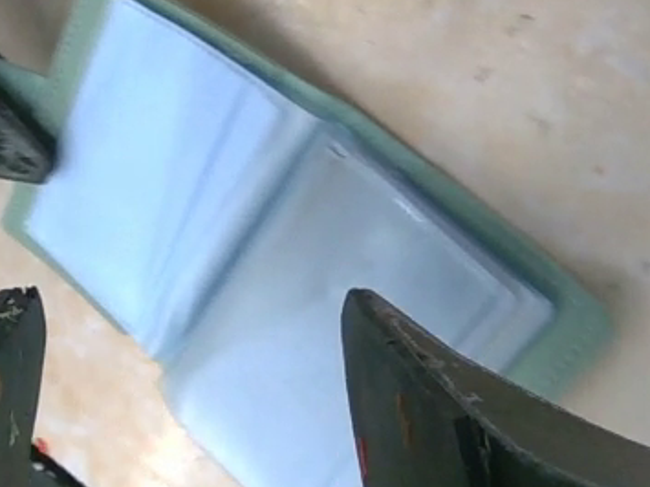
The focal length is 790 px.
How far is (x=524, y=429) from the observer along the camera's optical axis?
0.286ft

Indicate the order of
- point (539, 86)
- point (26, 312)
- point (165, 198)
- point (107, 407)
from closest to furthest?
point (26, 312) < point (539, 86) < point (165, 198) < point (107, 407)

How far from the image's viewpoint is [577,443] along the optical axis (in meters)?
0.084

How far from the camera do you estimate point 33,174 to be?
22.5 cm

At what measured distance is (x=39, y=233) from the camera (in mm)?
244

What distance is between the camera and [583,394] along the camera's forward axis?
194 mm

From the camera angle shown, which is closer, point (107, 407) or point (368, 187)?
point (368, 187)

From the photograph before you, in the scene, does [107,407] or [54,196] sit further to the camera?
[107,407]

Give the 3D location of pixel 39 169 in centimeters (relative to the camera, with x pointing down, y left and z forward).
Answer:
(-2.2, 8.4, 22.3)

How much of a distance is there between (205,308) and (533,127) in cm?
10.0

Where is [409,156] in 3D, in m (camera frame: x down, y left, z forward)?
(-0.022, -0.020, 0.201)

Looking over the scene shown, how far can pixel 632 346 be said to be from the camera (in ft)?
0.615

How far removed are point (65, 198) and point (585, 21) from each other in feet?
0.493

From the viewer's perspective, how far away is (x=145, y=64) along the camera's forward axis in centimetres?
20.6

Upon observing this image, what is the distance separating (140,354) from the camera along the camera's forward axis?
0.256 meters

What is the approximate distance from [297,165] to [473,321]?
0.186 feet

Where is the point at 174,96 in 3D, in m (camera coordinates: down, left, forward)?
(-0.040, 0.041, 0.208)

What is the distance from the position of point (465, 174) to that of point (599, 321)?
0.145 feet

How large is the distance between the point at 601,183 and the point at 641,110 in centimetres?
1.8

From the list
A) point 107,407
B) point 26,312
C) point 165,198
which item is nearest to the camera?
point 26,312

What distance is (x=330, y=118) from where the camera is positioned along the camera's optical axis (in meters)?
0.202

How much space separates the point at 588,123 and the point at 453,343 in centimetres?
5.8

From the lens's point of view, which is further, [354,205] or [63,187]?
[63,187]
